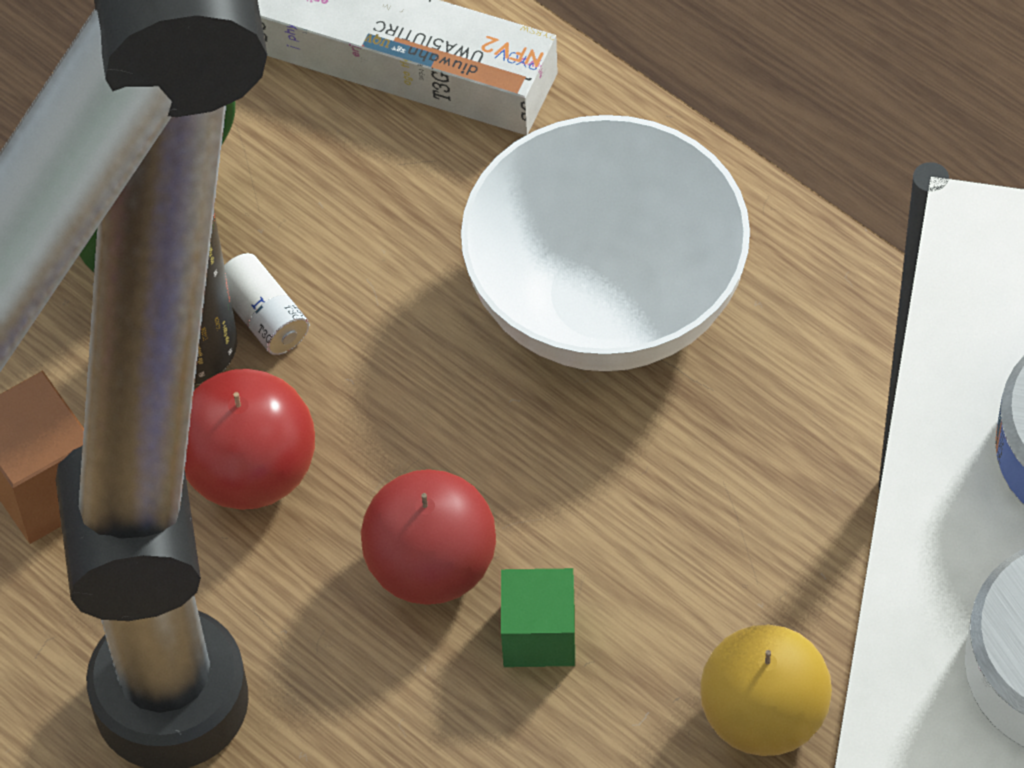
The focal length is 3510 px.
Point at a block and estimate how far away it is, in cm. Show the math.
Pixel: (538, 617)
Opposite edges: (537, 569), (538, 666)
Span in pixels = √((538 − 537)² + (666 − 569)²) = 97 px
True span ≈ 4.8 cm
Depth = focal length × true span ÷ span in pixels = 3510 × 4.8 ÷ 97 = 173.7 cm
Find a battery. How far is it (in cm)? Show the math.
Pixel: (264, 305)
Opposite edges: (228, 263), (295, 345)
Span in pixels = √((295 − 228)² + (345 − 263)²) = 106 px
True span ≈ 5.6 cm
Depth = focal length × true span ÷ span in pixels = 3510 × 5.6 ÷ 106 = 185.4 cm
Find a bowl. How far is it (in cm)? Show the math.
Pixel: (605, 241)
Opposite edges: (473, 286), (741, 197)
Span in pixels = √((741 − 473)² + (286 − 197)²) = 282 px
True span ≈ 14.6 cm
Depth = focal length × true span ÷ span in pixels = 3510 × 14.6 ÷ 282 = 181.7 cm
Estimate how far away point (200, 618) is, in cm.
169.3
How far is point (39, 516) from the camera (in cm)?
174.3
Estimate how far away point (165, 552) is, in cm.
152.7
